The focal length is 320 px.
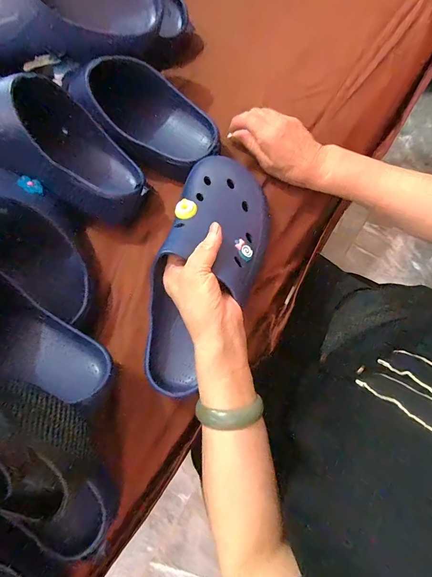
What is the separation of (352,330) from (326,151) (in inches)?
8.63

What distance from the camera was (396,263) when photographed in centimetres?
100.1

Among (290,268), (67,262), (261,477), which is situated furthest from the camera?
(290,268)

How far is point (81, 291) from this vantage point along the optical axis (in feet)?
1.206

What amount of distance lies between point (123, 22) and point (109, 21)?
15 mm

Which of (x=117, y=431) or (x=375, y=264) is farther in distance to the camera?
(x=375, y=264)

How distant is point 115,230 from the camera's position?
412 millimetres

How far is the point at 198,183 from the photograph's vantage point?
0.364 metres

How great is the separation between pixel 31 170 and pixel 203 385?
1.033 feet

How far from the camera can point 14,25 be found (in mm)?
346

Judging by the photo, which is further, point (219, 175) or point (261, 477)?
point (219, 175)

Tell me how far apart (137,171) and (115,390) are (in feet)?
0.885

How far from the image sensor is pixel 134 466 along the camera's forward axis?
1.208 feet

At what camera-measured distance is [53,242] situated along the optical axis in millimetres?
359

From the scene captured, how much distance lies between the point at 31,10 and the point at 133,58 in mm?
107

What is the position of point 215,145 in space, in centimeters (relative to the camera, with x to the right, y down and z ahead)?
(0.0, -17.7, 39.6)

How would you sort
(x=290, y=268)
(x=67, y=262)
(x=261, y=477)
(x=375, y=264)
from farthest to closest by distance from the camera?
(x=375, y=264)
(x=290, y=268)
(x=67, y=262)
(x=261, y=477)

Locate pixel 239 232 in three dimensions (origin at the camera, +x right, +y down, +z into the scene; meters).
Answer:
(0.025, -0.061, 0.351)

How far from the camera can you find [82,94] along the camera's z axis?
38.0cm

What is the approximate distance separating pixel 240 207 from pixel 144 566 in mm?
977

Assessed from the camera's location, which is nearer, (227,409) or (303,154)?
(227,409)

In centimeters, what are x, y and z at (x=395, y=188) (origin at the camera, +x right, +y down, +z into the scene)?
(20.8, -11.5, 37.1)

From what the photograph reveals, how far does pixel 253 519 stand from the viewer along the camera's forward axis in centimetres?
27.3
